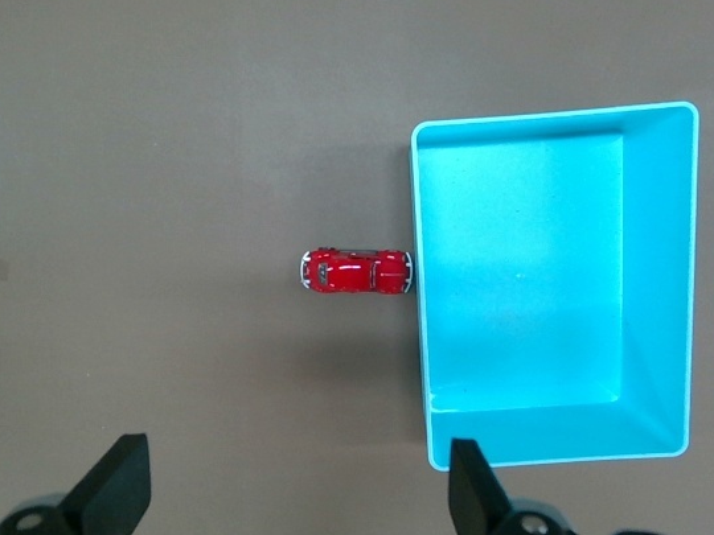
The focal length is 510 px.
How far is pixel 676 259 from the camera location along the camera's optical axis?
474mm

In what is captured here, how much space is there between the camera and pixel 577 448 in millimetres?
494

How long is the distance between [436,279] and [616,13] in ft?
1.051

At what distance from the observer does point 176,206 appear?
538 mm

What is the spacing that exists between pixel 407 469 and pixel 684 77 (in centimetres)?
50.8

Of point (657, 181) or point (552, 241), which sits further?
point (552, 241)

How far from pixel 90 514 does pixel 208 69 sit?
0.489m

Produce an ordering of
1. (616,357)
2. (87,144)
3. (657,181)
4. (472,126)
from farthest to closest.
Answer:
(616,357), (87,144), (657,181), (472,126)

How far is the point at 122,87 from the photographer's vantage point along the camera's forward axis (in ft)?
1.699

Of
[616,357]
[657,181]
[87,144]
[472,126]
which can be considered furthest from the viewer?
[616,357]

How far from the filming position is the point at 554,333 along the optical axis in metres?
0.564

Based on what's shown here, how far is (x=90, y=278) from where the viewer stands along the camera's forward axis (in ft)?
1.798

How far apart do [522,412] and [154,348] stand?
41.5cm

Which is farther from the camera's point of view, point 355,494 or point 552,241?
point 355,494

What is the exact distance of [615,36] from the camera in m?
0.518

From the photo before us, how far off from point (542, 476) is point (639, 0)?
51.5cm

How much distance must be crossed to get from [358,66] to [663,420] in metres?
0.462

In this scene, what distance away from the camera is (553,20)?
0.515 m

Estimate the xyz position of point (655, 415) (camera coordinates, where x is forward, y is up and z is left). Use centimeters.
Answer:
(51.8, -14.8, -29.7)

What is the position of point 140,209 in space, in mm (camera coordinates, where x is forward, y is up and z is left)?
(538, 62, 232)

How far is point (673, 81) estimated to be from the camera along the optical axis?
52.5 centimetres

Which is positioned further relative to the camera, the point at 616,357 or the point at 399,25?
the point at 616,357

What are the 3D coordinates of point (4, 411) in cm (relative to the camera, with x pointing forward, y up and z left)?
(57.1, -16.7, 40.7)
